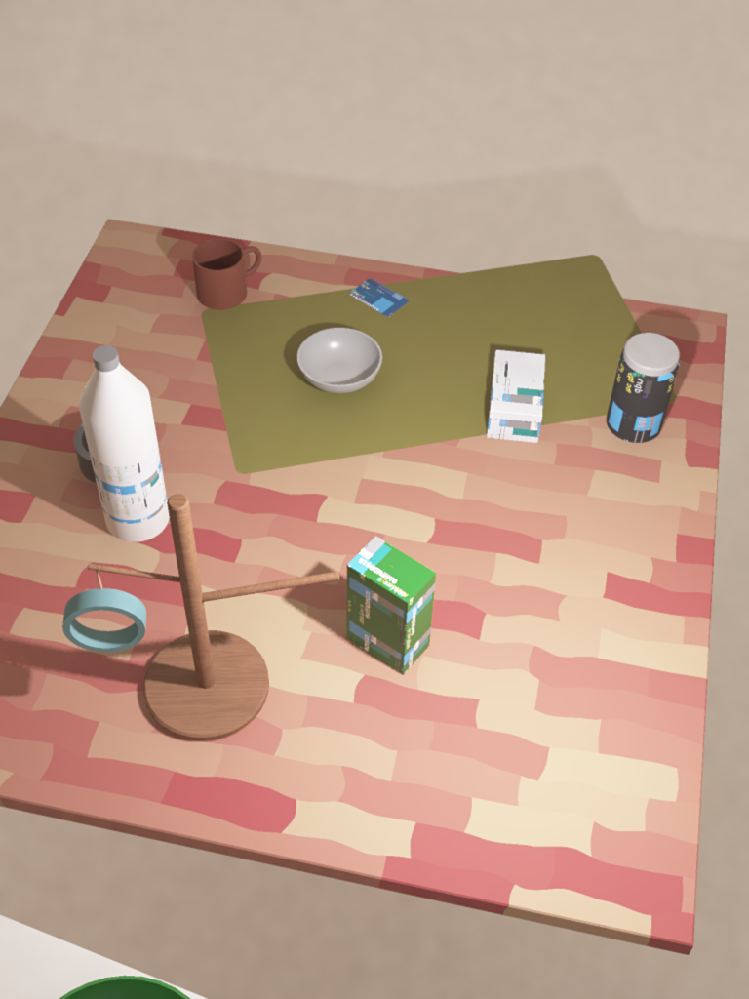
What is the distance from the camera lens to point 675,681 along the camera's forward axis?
1.60m

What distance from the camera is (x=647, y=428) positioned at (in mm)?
1831

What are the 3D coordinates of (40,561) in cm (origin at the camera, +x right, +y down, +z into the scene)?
(-45.2, 8.4, 170.1)

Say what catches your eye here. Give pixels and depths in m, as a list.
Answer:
- box [389, 604]: 1.503 m

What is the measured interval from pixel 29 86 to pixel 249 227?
1.03 m

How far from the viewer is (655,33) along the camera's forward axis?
4314mm

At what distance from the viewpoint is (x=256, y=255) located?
2.04 metres

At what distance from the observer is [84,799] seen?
1478 millimetres

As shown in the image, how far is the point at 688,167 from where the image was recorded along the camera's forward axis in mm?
3817

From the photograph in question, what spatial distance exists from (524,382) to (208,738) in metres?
0.71

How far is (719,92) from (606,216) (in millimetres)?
797

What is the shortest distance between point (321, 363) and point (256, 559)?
38.7 cm

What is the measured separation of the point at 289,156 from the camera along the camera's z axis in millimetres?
3815

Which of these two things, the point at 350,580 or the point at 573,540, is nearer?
the point at 350,580

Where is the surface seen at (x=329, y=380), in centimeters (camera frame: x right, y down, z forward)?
(-7.0, -18.2, 192.8)

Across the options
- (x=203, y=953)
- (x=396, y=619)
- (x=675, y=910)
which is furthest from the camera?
(x=203, y=953)

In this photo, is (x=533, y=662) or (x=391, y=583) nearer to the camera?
(x=391, y=583)

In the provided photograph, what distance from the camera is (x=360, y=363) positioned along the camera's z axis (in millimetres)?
1950
